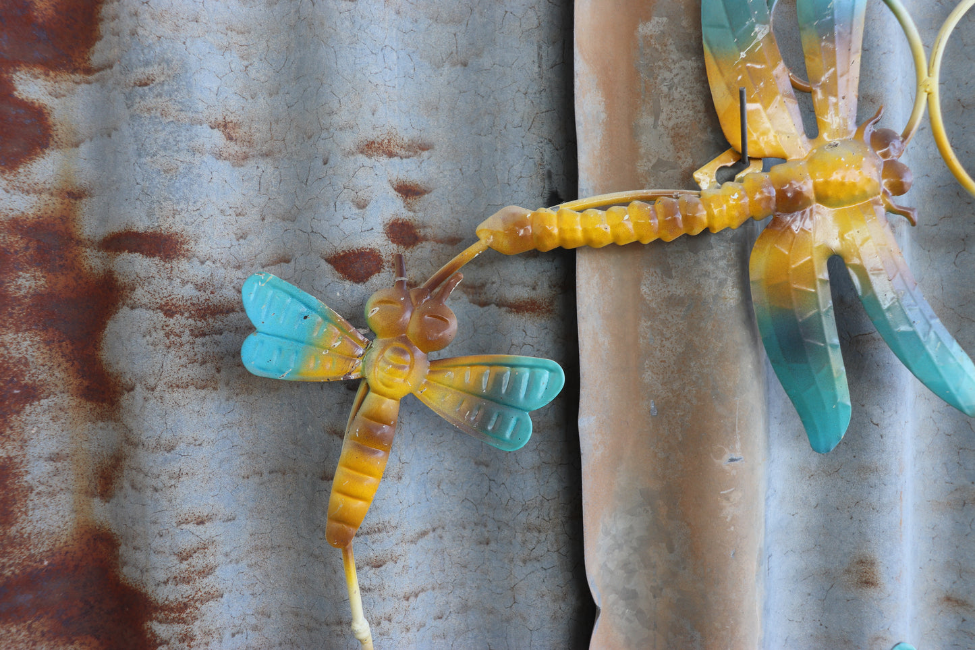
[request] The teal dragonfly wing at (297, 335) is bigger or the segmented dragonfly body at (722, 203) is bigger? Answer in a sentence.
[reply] Setting the teal dragonfly wing at (297, 335) against the segmented dragonfly body at (722, 203), the bigger one is the segmented dragonfly body.
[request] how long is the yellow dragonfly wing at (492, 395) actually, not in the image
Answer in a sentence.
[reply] In the real world, the longest dimension of the yellow dragonfly wing at (492, 395) is about 5.7cm.
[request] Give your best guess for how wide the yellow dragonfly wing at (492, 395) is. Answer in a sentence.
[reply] The yellow dragonfly wing at (492, 395) has a width of 3.5cm.
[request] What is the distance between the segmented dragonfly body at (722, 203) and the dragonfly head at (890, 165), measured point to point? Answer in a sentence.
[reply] The 3D distance between the segmented dragonfly body at (722, 203) and the dragonfly head at (890, 165) comes to 6.9cm.
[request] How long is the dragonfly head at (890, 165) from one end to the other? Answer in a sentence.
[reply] Taking its longest dimension, the dragonfly head at (890, 165) measures about 4.6cm.
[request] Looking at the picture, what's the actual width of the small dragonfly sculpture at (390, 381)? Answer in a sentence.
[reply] In reality, the small dragonfly sculpture at (390, 381) is 12.2cm wide.
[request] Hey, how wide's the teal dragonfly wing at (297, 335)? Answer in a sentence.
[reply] The real width of the teal dragonfly wing at (297, 335) is roughly 3.5cm.
